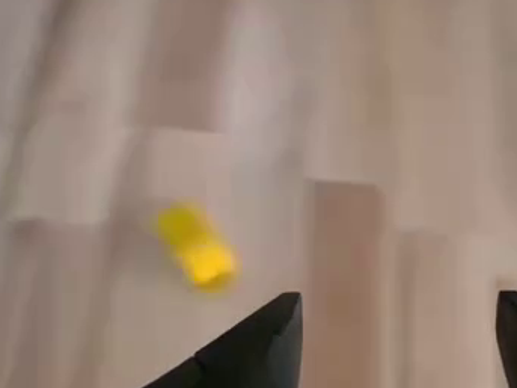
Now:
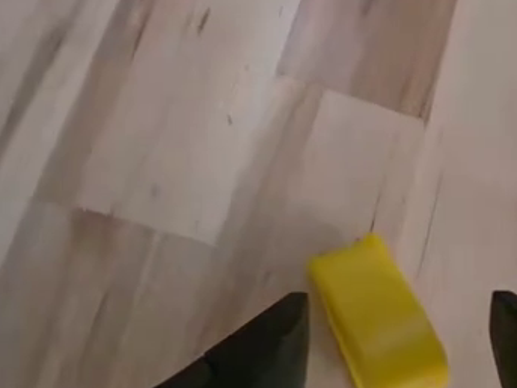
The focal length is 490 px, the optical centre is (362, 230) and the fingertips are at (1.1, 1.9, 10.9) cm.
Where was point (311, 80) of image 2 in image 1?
[145, 126]
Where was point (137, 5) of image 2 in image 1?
[30, 103]
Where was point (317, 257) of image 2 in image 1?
[154, 216]
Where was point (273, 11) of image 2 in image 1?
[113, 89]
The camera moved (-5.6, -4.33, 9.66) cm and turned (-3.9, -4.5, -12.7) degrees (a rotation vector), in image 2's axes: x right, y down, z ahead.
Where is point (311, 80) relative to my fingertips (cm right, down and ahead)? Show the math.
In image 1: (145, 126)
Lens distortion: small
Corrected for the turn = (145, 126) rotated by (3.9, 4.5, 12.7) degrees = (217, 54)
Shift in x = 217 - 311 = -94 px
Pixels from centre = 217 - 362 = -145 px
Depth = (focal length · move right - pixels from centre · move ahead) / shift = (490 · (-5.6) - (-145) · 9.66) / (-94) = (-2744 - (-1400.7)) / (-94) = -1343.3 / (-94) = 14.3 cm
Right of the camera = (x - centre x) · depth / focal length = (311 - 362) · 14.3 / 490 = -1.5 cm
Down from the camera = (y - centre y) · depth / focal length = (80 - 230) · 14.3 / 490 = -4.4 cm
From the fingertips = (right, down, depth) - fingertips = (-1.5, -4.4, 14.3) - (1.1, 1.9, 10.9) = (-2.6, -6.3, 3.4) cm
Between the fingers? no
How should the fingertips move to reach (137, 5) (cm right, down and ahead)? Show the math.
In image 1: (30, 103)
Lens distortion: small, but the point shifts too little to triangulate reliably
Estimated depth ≈ 12.8 cm
Right of the camera = (x - centre x) · depth / focal length = (137 - 362) · 12.8 / 490 = -5.9 cm
Down from the camera = (y - centre y) · depth / focal length = (5 - 230) · 12.8 / 490 = -5.9 cm
From the fingertips = (right, down, depth) - fingertips = (-5.9, -5.9, 12.8) - (1.1, 1.9, 10.9) = (-7.0, -7.8, 1.9) cm
Between the fingers? no
